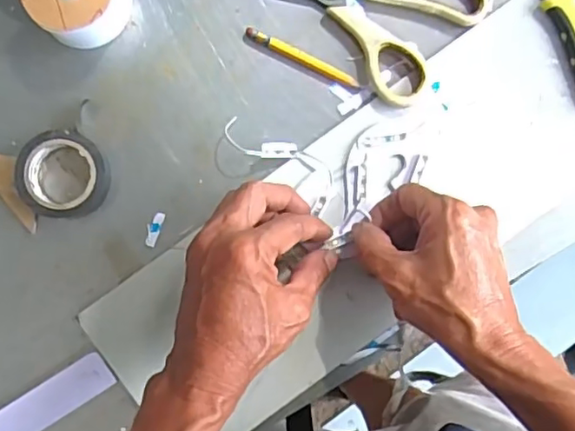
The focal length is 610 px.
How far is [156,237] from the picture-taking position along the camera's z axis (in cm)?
43.6

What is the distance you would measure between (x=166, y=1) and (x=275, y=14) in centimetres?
8.0

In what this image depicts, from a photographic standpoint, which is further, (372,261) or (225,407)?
(372,261)

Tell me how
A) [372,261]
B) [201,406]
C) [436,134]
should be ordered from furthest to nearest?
[436,134], [372,261], [201,406]

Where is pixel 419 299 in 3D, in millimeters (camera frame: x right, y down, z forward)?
(77, 49, 357)

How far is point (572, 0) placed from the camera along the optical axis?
1.394ft

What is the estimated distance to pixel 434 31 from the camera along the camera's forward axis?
0.439 meters

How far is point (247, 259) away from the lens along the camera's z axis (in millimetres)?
347

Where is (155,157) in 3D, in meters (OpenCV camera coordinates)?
(-0.095, -0.042, 0.437)

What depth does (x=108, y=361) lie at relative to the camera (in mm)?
430

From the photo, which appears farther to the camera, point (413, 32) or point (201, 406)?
point (413, 32)

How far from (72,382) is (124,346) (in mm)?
47

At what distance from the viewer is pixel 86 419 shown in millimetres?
433

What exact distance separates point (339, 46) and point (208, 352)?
0.236 m

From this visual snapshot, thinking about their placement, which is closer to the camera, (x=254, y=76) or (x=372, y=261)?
(x=372, y=261)

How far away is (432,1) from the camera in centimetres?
43.0

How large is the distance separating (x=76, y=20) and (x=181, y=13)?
7.5cm

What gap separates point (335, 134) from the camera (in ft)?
1.427

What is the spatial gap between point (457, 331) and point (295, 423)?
0.216 metres

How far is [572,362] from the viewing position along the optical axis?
3.813 feet

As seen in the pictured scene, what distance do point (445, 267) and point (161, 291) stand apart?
200 mm

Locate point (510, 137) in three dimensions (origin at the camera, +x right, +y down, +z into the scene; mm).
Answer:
(162, -56, 439)

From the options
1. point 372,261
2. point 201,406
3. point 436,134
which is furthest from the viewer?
point 436,134
